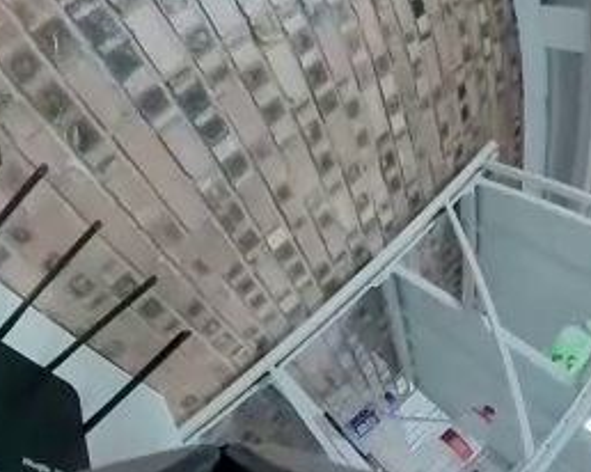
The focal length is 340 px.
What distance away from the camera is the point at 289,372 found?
102.6cm

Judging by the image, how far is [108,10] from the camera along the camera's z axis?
0.42 metres

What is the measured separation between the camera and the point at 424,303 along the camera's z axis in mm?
978

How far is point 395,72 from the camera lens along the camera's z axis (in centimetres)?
81.8

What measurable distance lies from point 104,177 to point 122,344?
14.16 inches

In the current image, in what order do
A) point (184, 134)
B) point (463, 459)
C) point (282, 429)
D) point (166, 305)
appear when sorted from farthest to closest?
point (282, 429), point (463, 459), point (166, 305), point (184, 134)

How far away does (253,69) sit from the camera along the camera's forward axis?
603 millimetres

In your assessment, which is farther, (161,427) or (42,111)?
(161,427)

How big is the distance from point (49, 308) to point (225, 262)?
1.207 feet

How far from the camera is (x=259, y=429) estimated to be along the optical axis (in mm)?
1079

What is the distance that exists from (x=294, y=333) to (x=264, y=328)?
7.9 centimetres

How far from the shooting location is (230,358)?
0.84m

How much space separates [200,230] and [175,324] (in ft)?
0.73

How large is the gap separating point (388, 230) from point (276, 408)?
679 mm

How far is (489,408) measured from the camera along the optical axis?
846mm

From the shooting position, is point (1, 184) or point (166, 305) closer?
point (1, 184)

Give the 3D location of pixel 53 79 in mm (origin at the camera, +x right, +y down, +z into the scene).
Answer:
(-341, -242, 410)

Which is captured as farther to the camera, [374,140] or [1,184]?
[374,140]

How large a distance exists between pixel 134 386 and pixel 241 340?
0.48 m

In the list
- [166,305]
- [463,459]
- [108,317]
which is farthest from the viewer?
[463,459]

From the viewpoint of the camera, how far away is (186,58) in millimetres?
524

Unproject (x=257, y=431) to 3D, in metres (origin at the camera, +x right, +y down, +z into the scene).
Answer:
(-0.110, 0.672, 1.073)

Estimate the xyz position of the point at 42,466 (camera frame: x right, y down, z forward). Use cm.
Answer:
(-22.6, 21.5, 22.3)
